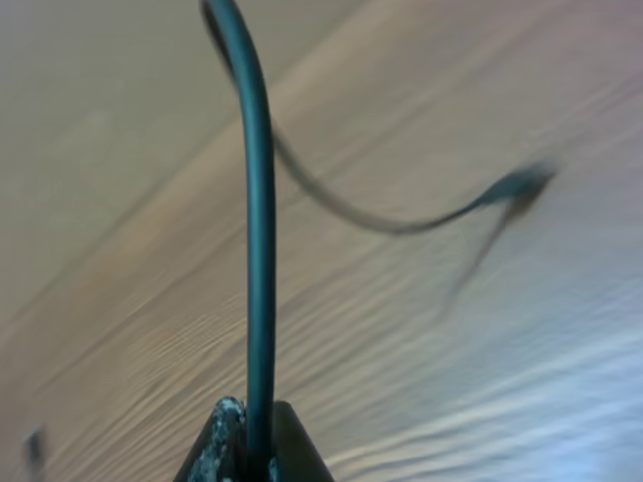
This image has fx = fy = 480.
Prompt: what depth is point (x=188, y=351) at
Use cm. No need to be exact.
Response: 42 centimetres

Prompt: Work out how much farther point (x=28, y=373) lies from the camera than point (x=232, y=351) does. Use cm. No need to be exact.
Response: 21 centimetres

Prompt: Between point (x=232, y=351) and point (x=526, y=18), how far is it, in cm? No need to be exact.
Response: 33 centimetres

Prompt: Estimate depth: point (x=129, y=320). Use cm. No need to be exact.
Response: 50 centimetres

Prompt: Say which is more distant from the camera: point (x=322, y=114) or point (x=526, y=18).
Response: point (x=322, y=114)

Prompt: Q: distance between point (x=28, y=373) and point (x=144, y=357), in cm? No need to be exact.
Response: 27 centimetres

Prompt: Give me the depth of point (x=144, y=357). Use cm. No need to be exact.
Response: 46 centimetres

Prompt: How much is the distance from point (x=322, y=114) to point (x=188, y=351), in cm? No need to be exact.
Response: 25 centimetres

